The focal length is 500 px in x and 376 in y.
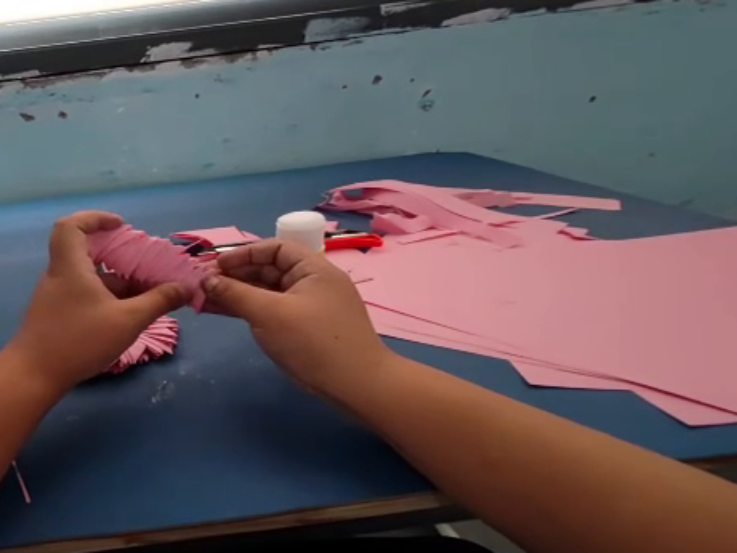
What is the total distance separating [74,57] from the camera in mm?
568

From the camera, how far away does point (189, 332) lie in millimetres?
352

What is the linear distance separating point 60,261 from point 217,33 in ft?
1.909

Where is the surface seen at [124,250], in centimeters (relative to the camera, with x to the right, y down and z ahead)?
(-12.7, -2.0, 25.9)

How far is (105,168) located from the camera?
670 mm

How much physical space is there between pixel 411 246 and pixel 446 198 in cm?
12.6

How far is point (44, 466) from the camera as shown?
0.219 m

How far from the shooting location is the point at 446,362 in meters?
0.363

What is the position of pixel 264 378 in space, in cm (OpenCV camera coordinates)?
(-5.8, 8.3, 31.5)

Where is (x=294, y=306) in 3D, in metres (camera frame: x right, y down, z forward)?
(-0.033, 0.019, 0.252)

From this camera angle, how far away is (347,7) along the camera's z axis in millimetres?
702

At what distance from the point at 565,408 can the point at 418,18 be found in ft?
2.257

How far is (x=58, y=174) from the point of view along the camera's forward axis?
0.647m

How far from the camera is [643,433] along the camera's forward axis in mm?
328

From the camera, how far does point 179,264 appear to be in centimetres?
27.0

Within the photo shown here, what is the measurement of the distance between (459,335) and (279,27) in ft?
1.898
